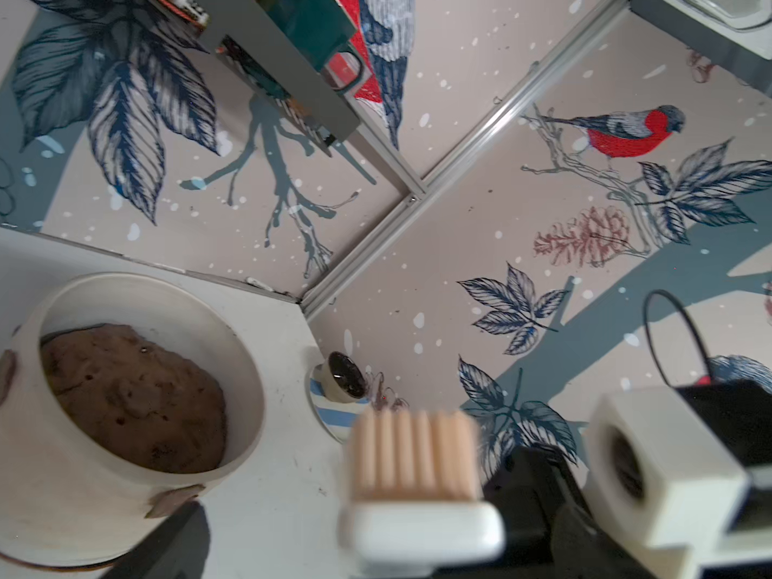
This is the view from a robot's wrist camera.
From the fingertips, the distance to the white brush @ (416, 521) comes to 2.9 cm.
